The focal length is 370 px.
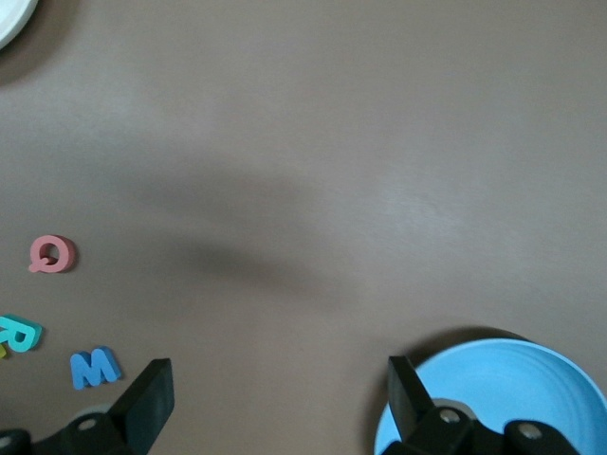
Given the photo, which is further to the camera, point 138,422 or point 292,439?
point 292,439

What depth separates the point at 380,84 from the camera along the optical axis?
11.89 inches

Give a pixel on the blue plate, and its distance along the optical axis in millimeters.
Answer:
[512, 389], 317 millimeters

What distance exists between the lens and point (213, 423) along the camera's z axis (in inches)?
12.79

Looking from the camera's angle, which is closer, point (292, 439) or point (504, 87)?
point (504, 87)

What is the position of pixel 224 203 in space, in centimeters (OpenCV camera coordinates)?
(-6.8, -2.2, 31.0)

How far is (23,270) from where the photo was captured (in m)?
0.315

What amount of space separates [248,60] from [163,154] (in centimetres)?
10.5

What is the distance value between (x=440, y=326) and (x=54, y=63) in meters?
0.394

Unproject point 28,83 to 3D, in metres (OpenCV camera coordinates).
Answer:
(-0.230, -0.121, 0.302)

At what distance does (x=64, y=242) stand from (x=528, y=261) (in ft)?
1.293

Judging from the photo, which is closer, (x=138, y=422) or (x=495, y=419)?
(x=138, y=422)

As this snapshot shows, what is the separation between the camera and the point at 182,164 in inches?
12.10

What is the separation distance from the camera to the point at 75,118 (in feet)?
0.999

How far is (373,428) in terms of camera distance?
32.4 centimetres

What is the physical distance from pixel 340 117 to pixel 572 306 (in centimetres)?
25.9

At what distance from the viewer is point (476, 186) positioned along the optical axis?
0.308 metres

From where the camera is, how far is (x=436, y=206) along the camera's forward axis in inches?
12.18
